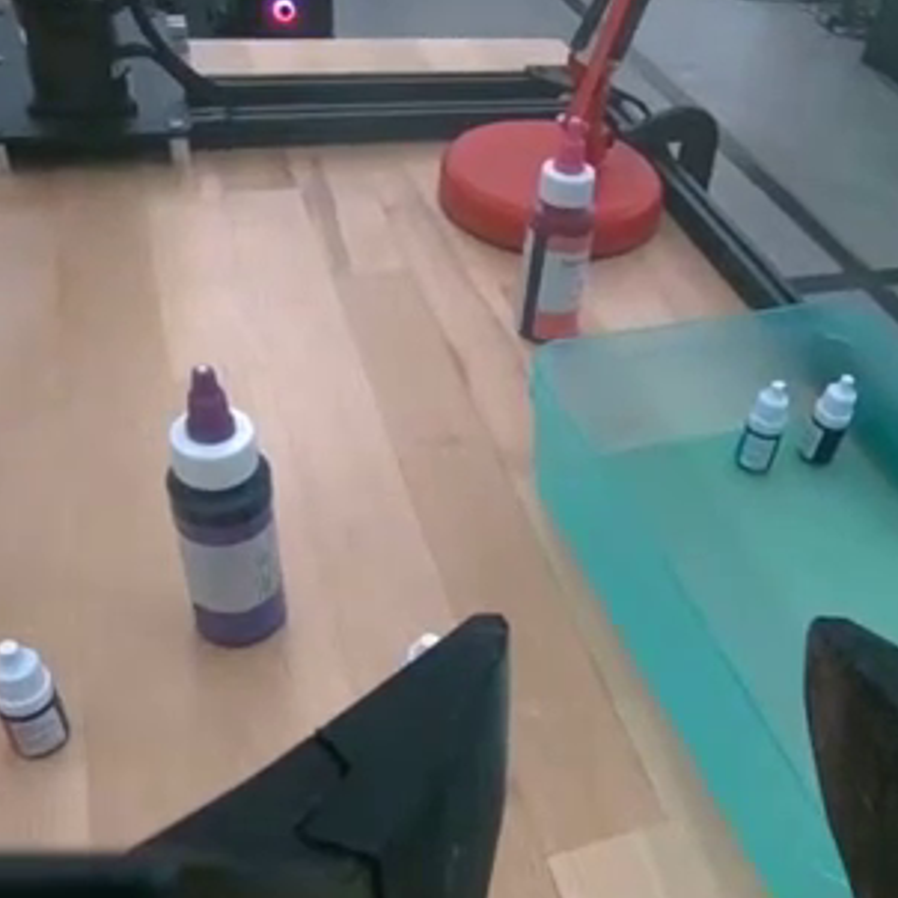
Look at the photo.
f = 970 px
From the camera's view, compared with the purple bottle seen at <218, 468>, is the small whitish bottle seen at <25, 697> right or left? left
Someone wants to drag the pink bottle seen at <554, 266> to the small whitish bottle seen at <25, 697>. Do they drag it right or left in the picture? left
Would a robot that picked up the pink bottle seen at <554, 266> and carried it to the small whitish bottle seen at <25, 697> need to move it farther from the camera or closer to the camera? closer
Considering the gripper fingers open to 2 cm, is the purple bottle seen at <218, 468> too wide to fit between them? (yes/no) yes
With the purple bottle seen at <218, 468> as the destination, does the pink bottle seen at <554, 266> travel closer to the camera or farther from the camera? closer
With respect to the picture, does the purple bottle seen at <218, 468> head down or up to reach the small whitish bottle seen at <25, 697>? down
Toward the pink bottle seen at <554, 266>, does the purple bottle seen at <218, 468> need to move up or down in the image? up
